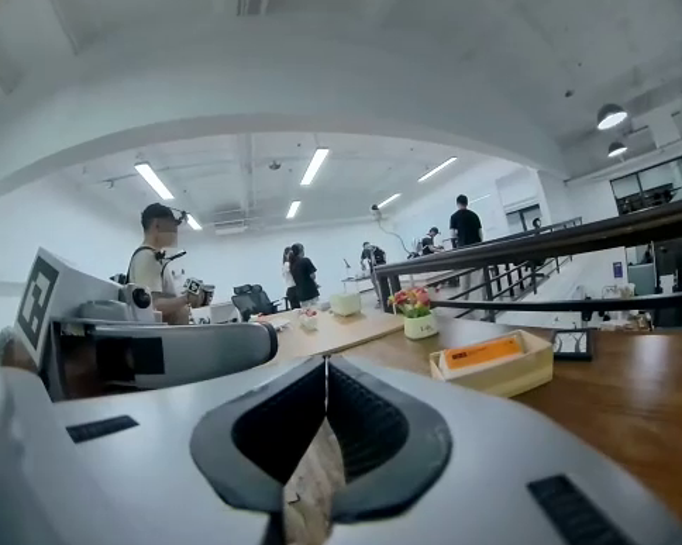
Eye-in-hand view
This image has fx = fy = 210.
Of the two, point (448, 261) and point (391, 68), which one is farther back?
=> That would be point (391, 68).
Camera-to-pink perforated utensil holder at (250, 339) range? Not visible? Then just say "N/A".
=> N/A
Where in the image can you see any holder? Not visible? Then just say "N/A".
=> (502, 375)
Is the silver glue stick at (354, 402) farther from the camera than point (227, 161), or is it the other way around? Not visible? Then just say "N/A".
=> N/A
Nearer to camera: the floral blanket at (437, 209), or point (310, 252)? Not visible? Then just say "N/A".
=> N/A
